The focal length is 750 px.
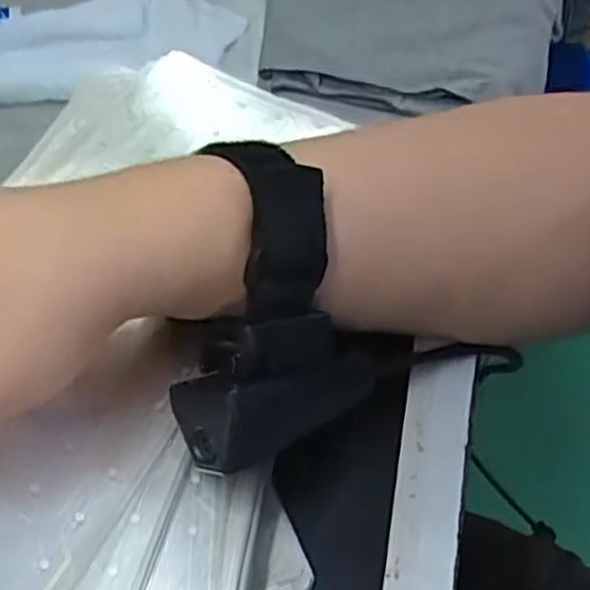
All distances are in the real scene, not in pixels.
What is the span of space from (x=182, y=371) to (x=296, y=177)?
0.084m

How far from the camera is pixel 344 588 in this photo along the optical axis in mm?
263

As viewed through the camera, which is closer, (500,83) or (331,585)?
(331,585)

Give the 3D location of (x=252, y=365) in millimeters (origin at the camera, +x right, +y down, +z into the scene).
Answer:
(-14, 22, 237)

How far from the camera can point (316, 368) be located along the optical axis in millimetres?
250

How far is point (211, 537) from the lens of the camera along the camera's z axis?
0.238 m

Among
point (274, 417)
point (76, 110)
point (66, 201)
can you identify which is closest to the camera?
point (66, 201)

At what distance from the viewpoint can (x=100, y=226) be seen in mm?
217

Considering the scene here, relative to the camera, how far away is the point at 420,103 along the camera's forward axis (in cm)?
43.5

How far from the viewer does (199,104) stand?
1.236ft

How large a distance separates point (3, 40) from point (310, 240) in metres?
0.278

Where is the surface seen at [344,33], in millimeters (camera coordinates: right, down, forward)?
(26, -146, 455)

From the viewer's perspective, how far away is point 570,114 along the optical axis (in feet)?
1.008

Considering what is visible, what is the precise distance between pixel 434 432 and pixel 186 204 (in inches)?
5.74

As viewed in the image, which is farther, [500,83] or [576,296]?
[500,83]

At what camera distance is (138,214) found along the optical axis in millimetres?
222

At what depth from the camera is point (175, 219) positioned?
22.5 cm

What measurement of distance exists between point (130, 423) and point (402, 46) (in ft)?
0.978

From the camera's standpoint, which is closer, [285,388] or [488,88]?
[285,388]

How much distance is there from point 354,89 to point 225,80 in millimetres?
83

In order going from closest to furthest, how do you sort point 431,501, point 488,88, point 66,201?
point 66,201, point 431,501, point 488,88

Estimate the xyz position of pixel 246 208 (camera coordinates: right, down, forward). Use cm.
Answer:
(-1.5, -2.6, 23.3)

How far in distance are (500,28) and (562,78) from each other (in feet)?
2.998
